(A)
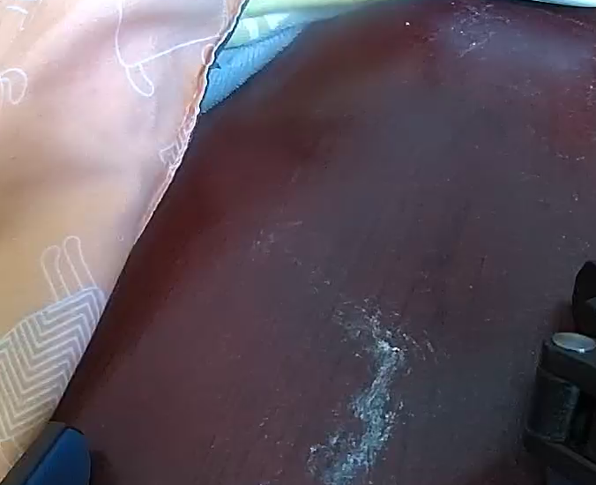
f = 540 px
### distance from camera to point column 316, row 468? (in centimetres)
I'd say 8.9cm.

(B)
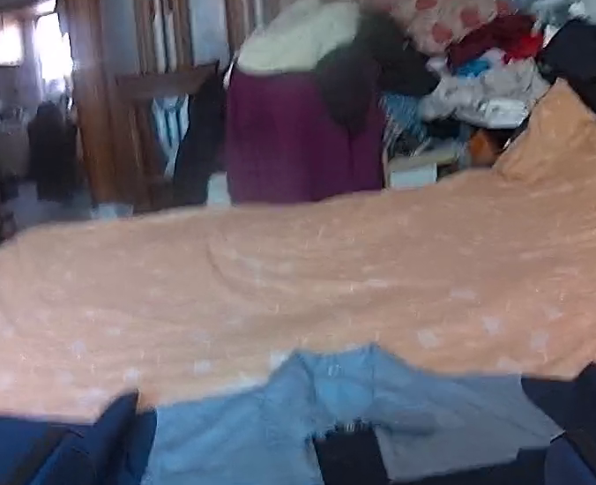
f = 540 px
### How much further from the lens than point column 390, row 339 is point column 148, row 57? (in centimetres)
Approximately 137.1cm.

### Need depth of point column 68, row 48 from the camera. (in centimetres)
Looks like 206.5cm.

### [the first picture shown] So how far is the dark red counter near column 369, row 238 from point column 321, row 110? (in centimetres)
About 4.8cm apart.

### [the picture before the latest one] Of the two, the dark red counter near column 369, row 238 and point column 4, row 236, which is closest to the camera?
Point column 4, row 236 is in front.

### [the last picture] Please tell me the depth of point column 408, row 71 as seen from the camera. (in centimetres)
About 175.8cm.

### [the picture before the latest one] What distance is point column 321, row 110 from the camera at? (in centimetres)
15.1cm from the camera.

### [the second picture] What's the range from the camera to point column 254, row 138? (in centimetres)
Point column 254, row 138 sits about 174.7cm away.

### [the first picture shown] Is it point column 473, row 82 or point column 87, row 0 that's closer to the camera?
Point column 87, row 0 is nearer the lens.

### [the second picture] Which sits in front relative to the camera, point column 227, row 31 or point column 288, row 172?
The closer one is point column 288, row 172.

